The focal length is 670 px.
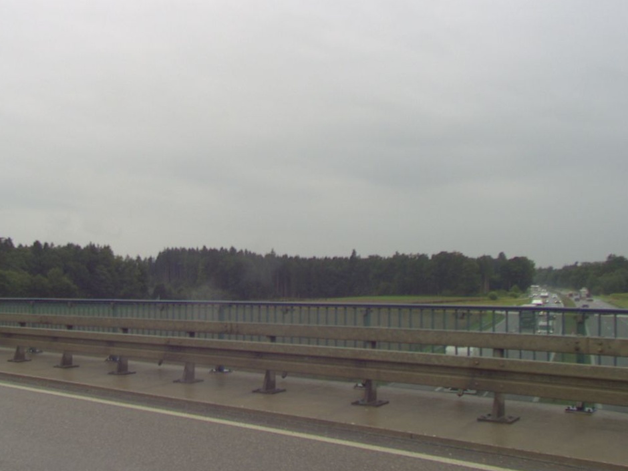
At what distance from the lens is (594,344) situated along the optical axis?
20.4 feet

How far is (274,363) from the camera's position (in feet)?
24.8

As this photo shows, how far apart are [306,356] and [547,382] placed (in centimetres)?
253

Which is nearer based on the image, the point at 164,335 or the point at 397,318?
the point at 397,318

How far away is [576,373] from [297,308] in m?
3.61

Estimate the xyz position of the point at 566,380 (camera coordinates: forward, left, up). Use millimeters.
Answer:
(6148, -2136, -1219)

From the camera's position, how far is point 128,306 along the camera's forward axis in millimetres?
10570

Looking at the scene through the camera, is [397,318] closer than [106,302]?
Yes

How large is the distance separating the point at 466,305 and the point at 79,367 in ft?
20.0

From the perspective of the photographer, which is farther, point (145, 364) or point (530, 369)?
point (145, 364)

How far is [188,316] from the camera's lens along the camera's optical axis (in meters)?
9.77

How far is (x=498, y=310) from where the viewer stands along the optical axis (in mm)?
7480

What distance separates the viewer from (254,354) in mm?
7765

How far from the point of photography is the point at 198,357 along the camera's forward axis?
822 cm

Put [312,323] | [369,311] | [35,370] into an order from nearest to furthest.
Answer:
[312,323] < [369,311] < [35,370]

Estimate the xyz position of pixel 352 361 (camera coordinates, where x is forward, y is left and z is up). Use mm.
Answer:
(7202, -392, -1301)

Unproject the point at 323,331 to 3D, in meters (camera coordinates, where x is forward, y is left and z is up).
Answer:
(7.63, -0.09, -1.06)

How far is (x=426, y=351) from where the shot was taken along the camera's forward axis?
25.7ft

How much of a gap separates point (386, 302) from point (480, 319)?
1.13 meters

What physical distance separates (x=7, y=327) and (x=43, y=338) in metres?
1.01

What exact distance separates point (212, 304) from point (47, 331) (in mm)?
2749

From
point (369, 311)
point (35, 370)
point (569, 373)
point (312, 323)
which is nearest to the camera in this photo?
point (569, 373)

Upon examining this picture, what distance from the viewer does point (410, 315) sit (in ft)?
26.4
